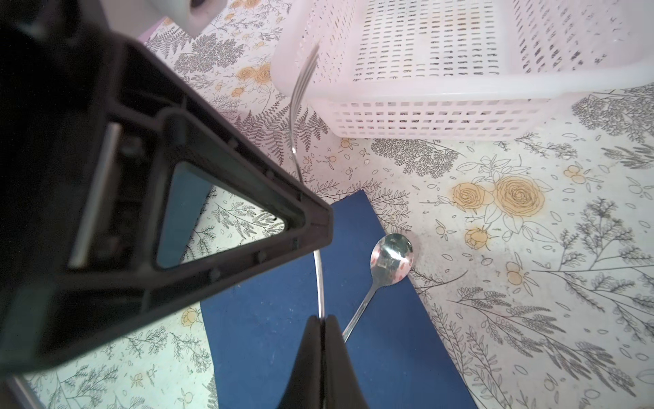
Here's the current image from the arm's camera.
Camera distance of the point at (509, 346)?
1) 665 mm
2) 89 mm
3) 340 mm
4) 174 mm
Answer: 4)
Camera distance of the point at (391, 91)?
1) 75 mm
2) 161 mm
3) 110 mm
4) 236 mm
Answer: 2)
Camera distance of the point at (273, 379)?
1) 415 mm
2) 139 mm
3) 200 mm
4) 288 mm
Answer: 3)
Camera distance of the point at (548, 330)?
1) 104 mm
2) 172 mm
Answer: 2)
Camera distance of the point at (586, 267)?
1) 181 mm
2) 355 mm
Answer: 1)
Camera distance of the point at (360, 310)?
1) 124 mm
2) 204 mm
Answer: 2)
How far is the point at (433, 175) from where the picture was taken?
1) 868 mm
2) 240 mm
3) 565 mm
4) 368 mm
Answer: 2)
